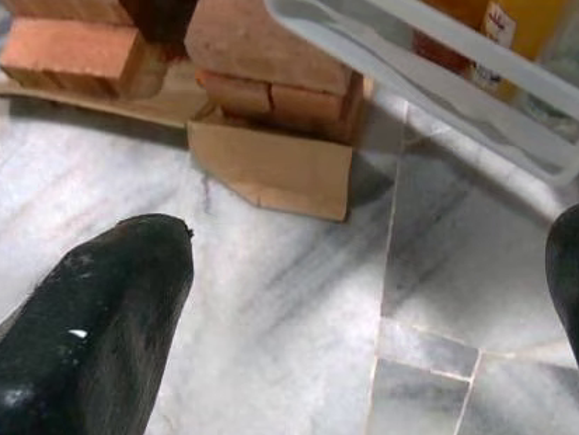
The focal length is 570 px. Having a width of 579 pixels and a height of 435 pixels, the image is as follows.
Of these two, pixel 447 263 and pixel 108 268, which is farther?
pixel 447 263

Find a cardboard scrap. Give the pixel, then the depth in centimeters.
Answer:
(275, 163), 79.3 centimeters

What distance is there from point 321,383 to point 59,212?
45.9 centimetres

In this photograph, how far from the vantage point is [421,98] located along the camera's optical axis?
1.676 ft

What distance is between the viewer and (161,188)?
855mm

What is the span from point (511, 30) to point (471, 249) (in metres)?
0.407

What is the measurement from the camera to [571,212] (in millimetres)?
93

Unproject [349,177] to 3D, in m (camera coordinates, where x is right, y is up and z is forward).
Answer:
(0.087, 0.058, 0.817)

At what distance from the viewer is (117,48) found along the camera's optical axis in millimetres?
864

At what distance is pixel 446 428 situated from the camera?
2.270 feet

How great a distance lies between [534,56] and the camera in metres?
0.418

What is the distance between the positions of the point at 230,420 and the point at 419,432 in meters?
0.239

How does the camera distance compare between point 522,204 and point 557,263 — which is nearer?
point 557,263

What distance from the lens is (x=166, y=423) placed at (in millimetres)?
745

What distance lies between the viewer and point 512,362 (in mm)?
704

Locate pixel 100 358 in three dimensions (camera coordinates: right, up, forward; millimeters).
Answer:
(-21, -16, 65)

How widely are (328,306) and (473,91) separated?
387 mm

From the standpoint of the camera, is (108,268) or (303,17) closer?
(108,268)
